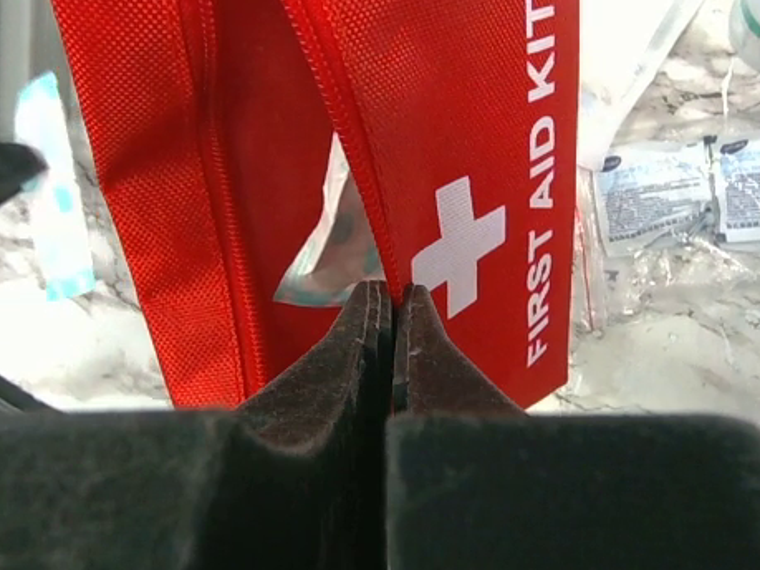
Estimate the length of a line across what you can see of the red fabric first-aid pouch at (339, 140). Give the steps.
Physical size ≈ 12.1 cm
Opposite edges: (98, 173), (575, 109)
Size in pixels = √((575 - 98)² + (173 - 109)²) = 481 px
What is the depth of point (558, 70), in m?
0.168
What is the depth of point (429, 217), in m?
0.145
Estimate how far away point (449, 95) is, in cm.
14.0
